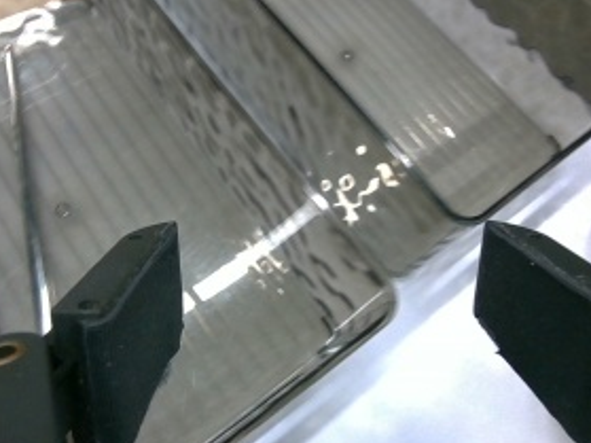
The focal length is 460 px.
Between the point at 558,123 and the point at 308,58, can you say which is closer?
the point at 308,58

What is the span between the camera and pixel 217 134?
0.209m

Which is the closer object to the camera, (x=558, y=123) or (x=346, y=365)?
(x=346, y=365)

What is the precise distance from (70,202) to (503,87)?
26.7 centimetres

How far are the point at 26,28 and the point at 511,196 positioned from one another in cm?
27.6

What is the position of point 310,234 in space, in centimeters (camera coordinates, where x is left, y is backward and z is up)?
(-0.6, -18.3, -0.5)

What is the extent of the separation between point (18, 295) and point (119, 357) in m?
0.168

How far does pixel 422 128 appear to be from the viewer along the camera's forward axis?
27.6 cm

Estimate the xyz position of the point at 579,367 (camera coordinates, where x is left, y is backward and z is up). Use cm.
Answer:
(-4.5, -7.3, -2.3)

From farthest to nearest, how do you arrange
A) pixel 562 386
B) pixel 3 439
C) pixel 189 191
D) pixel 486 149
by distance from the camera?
pixel 486 149, pixel 189 191, pixel 562 386, pixel 3 439

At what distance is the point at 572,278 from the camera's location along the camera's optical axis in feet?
0.244

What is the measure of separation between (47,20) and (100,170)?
110 mm

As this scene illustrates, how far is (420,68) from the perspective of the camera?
0.972 feet

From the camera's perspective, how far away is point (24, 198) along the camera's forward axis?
22.4 cm

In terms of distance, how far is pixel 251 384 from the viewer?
0.203 meters

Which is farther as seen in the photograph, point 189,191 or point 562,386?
point 189,191

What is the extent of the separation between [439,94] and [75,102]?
8.49 inches

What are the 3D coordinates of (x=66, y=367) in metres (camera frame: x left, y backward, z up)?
(0.032, -0.064, -0.021)

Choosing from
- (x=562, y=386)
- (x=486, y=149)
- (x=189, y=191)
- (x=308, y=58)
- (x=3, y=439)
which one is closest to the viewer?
(x=3, y=439)

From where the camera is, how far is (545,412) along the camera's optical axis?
8.59 inches

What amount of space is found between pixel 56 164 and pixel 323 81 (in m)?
0.144

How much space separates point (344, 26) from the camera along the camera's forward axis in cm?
30.2

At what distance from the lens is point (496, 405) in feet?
0.711
